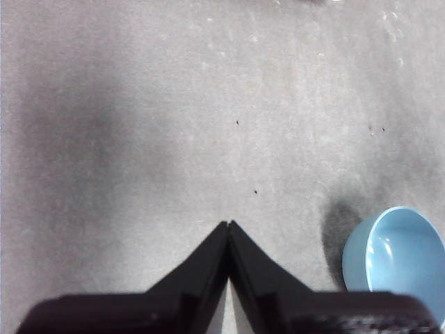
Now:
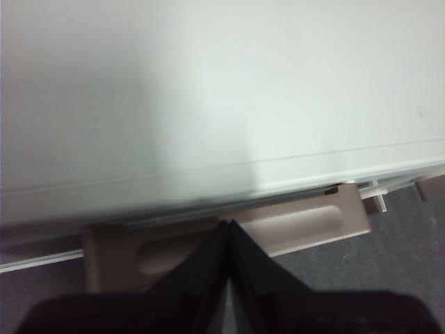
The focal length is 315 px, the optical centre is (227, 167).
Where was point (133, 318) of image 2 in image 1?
on the gripper
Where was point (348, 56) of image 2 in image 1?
out of view
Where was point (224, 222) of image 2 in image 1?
on the gripper
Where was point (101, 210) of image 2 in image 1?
out of view
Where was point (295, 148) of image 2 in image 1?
out of view
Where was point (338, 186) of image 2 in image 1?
out of view
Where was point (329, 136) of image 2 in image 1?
out of view
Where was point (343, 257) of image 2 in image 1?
[319, 57]
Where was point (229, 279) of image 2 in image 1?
on the gripper
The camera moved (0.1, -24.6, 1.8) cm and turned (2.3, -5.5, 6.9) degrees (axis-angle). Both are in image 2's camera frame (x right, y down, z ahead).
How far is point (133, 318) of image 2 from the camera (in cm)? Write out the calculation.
Match in image 1: it moves with the camera, so can't triangulate
Estimated depth ≈ 5.3 cm
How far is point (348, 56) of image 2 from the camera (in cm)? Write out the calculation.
Match in image 1: out of view, so can't triangulate
Estimated depth ≈ 17.3 cm
